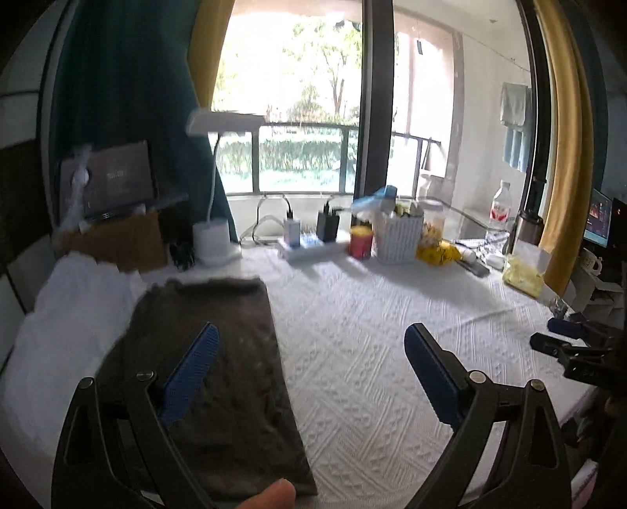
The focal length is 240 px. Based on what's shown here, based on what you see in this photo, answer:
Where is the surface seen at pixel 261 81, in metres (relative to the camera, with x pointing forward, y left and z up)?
(1.562, 0.412, 1.468)

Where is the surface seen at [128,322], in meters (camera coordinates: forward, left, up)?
(0.267, 0.266, -0.092)

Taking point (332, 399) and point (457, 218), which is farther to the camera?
point (457, 218)

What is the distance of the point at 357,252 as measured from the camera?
538 millimetres

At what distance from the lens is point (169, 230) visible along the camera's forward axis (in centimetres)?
48.0

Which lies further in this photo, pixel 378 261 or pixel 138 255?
pixel 378 261

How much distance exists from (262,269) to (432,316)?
1.087 ft

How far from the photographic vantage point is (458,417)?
0.054 metres

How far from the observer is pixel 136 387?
0.053 metres

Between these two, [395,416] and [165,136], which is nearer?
[395,416]

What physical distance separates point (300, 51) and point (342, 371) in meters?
2.225

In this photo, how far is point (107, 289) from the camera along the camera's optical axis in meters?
0.280

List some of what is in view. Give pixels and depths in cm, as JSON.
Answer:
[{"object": "brown garment", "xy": [219, 372], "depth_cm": 24.1}]

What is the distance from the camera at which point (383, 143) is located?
54.4 centimetres

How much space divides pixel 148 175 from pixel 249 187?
164.3cm

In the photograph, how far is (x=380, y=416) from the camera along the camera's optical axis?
213mm

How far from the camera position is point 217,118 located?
0.300m
